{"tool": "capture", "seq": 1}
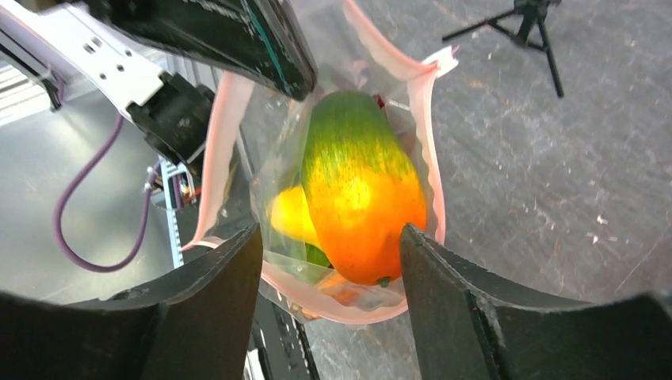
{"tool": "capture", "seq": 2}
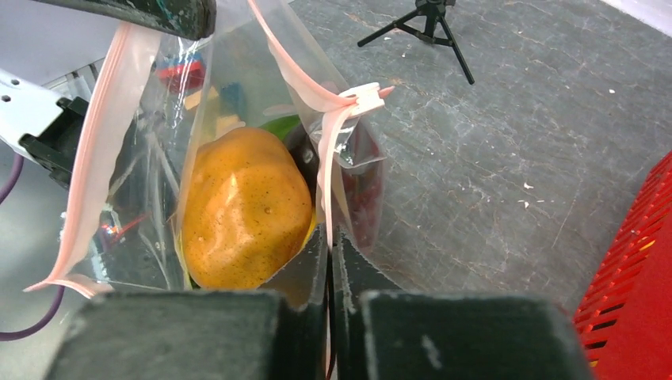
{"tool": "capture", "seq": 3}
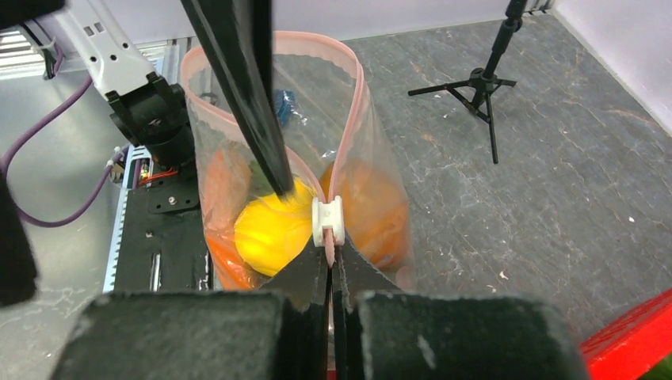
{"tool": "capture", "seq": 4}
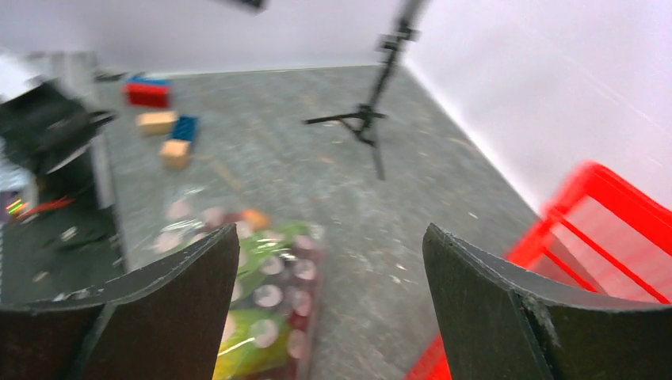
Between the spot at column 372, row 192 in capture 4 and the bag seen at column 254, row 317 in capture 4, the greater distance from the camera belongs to the spot at column 372, row 192 in capture 4.
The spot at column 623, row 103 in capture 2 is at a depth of 452mm.
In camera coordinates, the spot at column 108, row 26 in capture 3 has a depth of 355mm.
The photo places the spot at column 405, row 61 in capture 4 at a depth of 941mm.
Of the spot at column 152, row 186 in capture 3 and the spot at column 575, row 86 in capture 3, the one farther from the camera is the spot at column 575, row 86 in capture 3.
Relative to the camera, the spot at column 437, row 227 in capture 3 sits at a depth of 452mm.
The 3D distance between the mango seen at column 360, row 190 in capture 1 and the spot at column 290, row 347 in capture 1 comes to 281mm.
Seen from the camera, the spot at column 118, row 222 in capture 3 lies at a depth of 466mm.
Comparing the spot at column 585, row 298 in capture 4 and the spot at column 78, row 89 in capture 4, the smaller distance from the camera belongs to the spot at column 585, row 298 in capture 4.
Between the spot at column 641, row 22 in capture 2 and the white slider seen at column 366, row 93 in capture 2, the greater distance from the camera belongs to the spot at column 641, row 22 in capture 2.
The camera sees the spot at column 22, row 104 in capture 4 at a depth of 346mm.
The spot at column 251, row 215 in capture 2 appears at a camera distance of 150mm.
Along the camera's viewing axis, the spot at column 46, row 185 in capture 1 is 521mm out.
